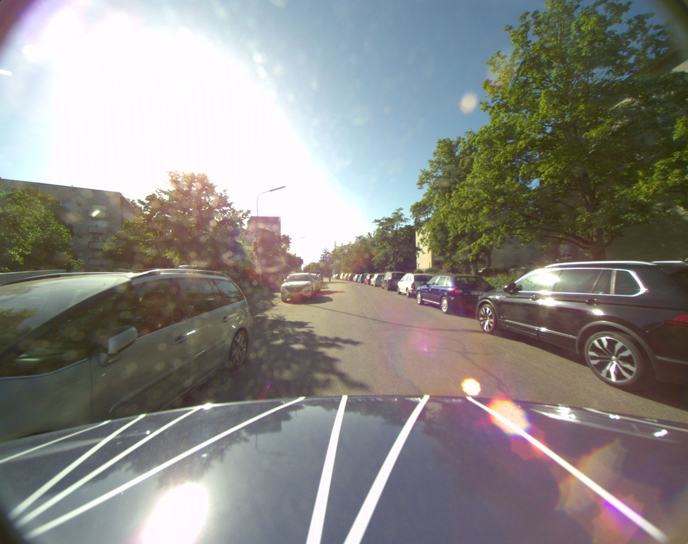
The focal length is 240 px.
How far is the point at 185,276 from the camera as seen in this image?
20092mm

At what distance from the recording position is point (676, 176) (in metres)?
7.66

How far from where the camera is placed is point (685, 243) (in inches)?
511

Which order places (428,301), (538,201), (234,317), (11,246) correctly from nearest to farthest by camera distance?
(234,317)
(428,301)
(538,201)
(11,246)

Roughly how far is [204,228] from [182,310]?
10348mm

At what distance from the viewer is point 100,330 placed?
205 cm

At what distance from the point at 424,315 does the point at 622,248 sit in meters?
17.5

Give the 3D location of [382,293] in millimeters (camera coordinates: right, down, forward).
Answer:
(2653, 1337, 17453)

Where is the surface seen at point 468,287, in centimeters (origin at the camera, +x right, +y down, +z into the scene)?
(412, 41, 810)

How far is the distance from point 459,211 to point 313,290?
9799 millimetres

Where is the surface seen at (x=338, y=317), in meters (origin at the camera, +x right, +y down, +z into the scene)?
(-0.26, 1.58, 8.90)

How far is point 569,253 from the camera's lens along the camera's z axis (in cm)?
1997

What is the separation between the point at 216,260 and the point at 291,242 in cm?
1502

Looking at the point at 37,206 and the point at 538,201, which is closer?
the point at 538,201

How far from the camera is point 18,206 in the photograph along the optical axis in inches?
596

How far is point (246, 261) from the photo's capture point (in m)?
21.1

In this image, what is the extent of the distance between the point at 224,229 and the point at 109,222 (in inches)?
1836

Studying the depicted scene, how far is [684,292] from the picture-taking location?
2622 mm

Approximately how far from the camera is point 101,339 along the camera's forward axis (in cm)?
196

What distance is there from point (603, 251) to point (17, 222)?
34523 mm

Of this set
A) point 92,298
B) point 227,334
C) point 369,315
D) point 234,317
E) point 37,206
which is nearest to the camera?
point 92,298

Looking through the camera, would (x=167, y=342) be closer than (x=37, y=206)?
Yes

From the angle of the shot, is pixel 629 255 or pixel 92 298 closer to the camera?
pixel 92 298
